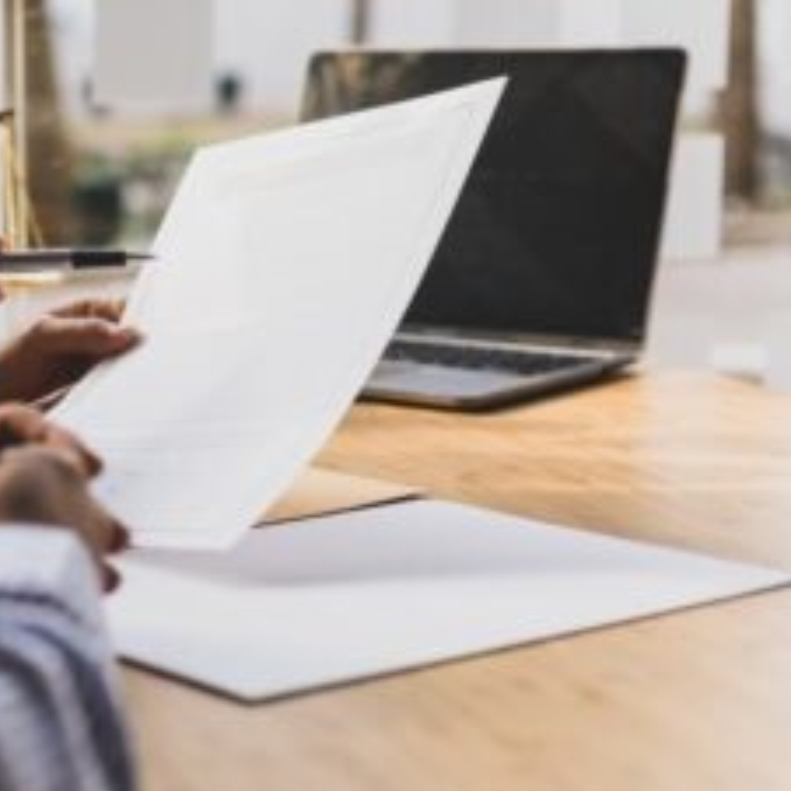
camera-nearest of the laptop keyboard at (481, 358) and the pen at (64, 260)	The pen
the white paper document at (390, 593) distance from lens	1.38 m
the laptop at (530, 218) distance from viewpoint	1.99 m
